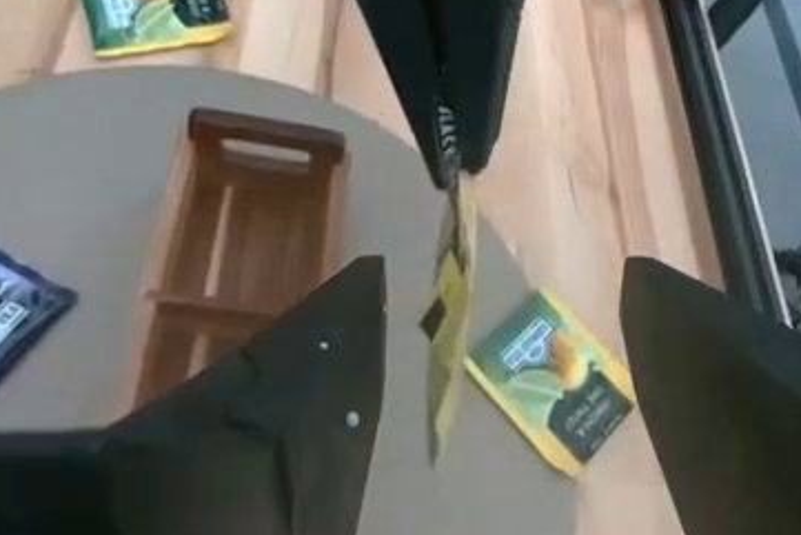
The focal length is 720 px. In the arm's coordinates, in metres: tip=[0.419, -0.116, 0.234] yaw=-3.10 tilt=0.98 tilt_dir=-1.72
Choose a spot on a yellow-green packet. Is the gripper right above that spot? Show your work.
Yellow-green packet: at (151, 1)
Spot straight below the gripper: (313, 515)
Error right in the picture ~ -0.122 m
Error up in the picture ~ 0.258 m
Picture right, in the arm's axes = (cos(yaw), sin(yaw)) = (cos(-3.10), sin(-3.10)) = (-0.999, -0.042)
Picture up, in the arm's axes = (-sin(yaw), cos(yaw)) = (0.042, -0.999)
Move = error right * picture right + error up * picture up = -0.122 * (-0.999, -0.042) + 0.258 * (0.042, -0.999) = (0.133, -0.253) m
Goal = tip + move = (0.419, -0.116) + (0.133, -0.253) = (0.552, -0.369) m
Length of the move = sqrt(0.133**2 + (-0.253)**2) = 0.286 m
Lined up (within 0.02 m)? 0.286 >= 0.02, so no
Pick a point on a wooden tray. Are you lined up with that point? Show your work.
Wooden tray: at (245, 249)
Spot straight below the gripper: (313, 515)
Error right in the picture ~ -0.047 m
Error up in the picture ~ 0.114 m
Picture right, in the arm's axes = (cos(yaw), sin(yaw)) = (cos(-3.10), sin(-3.10)) = (-0.999, -0.042)
Picture up, in the arm's axes = (-sin(yaw), cos(yaw)) = (0.042, -0.999)
Move = error right * picture right + error up * picture up = -0.047 * (-0.999, -0.042) + 0.114 * (0.042, -0.999) = (0.052, -0.112) m
Goal = tip + move = (0.419, -0.116) + (0.052, -0.112) = (0.471, -0.228) m
Length of the move = sqrt(0.052**2 + (-0.112)**2) = 0.123 m
Lined up (within 0.02 m)? 0.123 >= 0.02, so no
